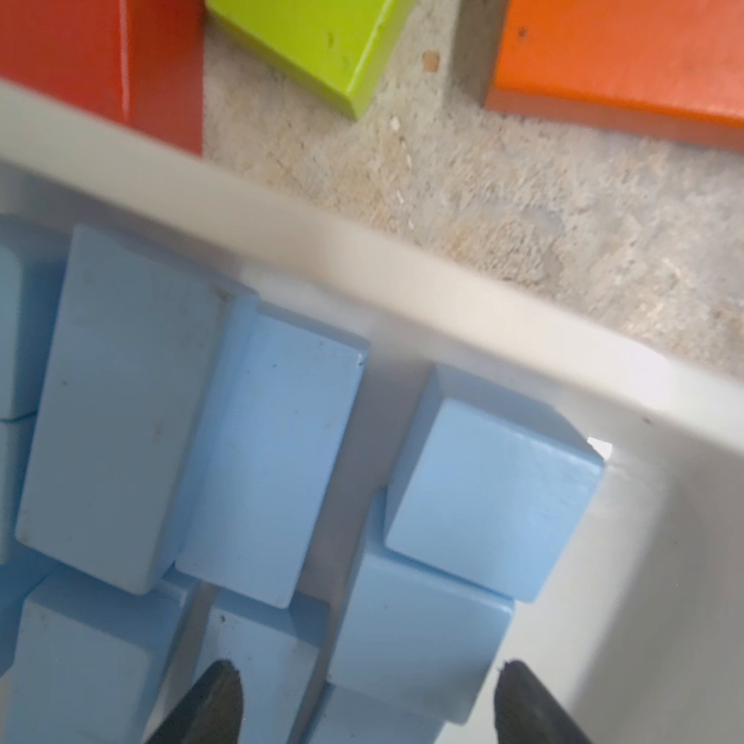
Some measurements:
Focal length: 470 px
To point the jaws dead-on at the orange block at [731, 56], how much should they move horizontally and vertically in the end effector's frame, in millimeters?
You'd move 60mm to the right and 102mm up.
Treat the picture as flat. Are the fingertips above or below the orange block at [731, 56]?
The fingertips appear below the orange block at [731, 56] in the picture.
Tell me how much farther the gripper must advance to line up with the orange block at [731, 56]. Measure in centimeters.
I'd say 3.2cm.
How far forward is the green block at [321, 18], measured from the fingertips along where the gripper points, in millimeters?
39mm.
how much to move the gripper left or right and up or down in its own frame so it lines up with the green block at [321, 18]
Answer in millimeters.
The gripper should go 8mm to the left and 108mm up.
